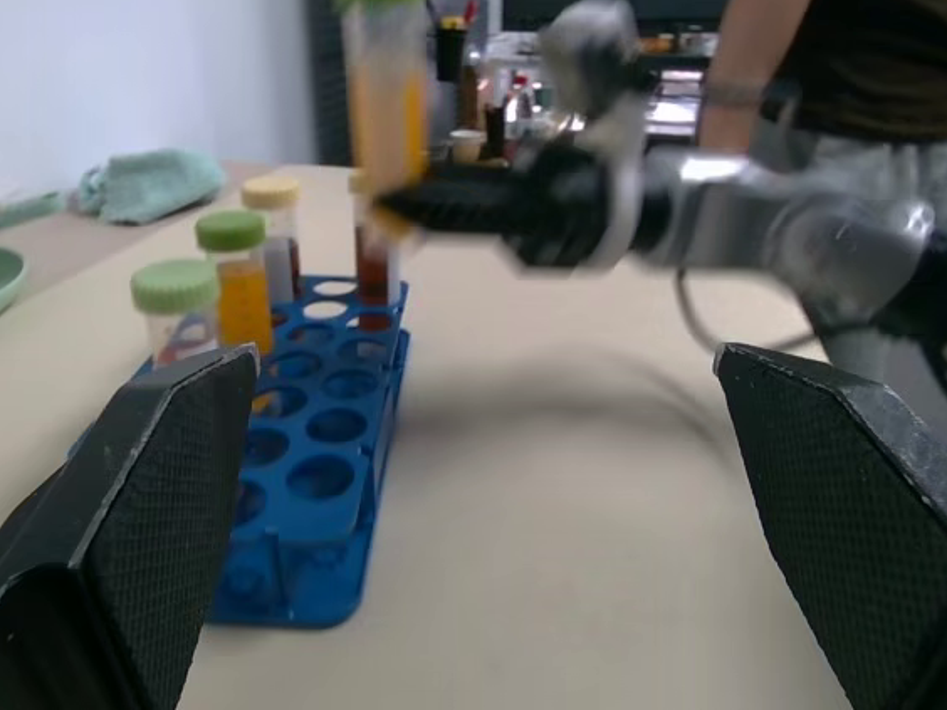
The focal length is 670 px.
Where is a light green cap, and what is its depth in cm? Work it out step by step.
Position in the image: (178, 286)
Edges: (131, 287), (219, 287)
Span in pixels = 219 - 131 = 88 px
True span ≈ 3.3 cm
Distance = focal length × true span / span in pixels = 670 × 3.3 / 88 = 25.1 cm
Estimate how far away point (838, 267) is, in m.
0.317
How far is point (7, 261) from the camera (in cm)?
55.5
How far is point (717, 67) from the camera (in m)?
0.857
